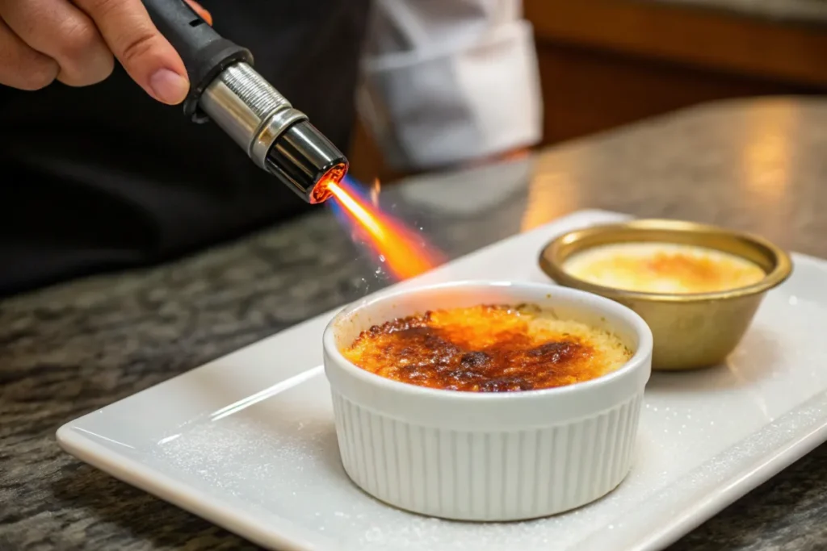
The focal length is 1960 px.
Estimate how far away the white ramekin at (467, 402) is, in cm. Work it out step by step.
Endpoints: (324, 371), (651, 371)
Real size ≈ 9.1 cm
Apparent size = 651 - 324 = 327 px
Distance = focal length · real size / apparent size = 1960 · 9.1 / 327 = 54.5 cm
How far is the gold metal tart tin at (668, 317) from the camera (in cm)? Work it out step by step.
Endpoints: (538, 265), (793, 265)
Real size ≈ 8.1 cm
Apparent size = 793 - 538 = 255 px
Distance = focal length · real size / apparent size = 1960 · 8.1 / 255 = 62.3 cm
